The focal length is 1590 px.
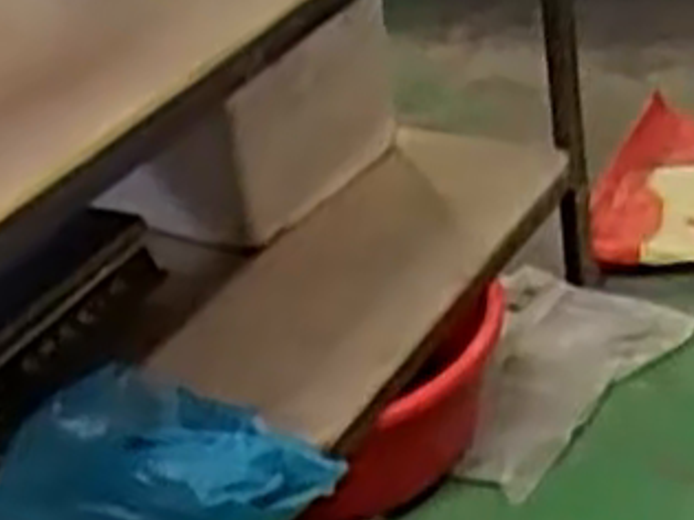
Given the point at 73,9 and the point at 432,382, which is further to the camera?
the point at 432,382

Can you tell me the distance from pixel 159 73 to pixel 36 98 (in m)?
0.132

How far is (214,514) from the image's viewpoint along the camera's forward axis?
1.216 metres

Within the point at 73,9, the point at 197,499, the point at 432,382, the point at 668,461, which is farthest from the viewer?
the point at 668,461

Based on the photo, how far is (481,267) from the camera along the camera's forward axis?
1.580 m

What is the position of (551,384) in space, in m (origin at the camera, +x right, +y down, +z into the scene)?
(0.230, 0.140, 1.775)

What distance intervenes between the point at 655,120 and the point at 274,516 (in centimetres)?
110.6

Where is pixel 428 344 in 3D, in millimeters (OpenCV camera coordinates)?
(77, 80, 1493)

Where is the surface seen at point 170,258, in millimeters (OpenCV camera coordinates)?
(-187, -1, 1705)

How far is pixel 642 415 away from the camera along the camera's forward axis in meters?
1.698

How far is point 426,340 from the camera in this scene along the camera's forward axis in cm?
149.6

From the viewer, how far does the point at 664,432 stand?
5.487 feet

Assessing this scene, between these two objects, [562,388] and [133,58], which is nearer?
[133,58]

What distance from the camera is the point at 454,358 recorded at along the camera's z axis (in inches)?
58.97

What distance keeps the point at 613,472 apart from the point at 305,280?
379mm

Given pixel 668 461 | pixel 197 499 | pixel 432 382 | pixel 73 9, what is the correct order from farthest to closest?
pixel 668 461 → pixel 432 382 → pixel 73 9 → pixel 197 499

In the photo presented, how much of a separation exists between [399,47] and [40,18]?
133.4cm

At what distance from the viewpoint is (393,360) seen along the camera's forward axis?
148.0 cm

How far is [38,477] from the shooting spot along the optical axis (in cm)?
124.9

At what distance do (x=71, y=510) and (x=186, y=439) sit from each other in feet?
0.336

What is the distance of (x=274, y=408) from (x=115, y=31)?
1.238 feet

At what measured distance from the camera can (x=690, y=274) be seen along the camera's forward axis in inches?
72.52
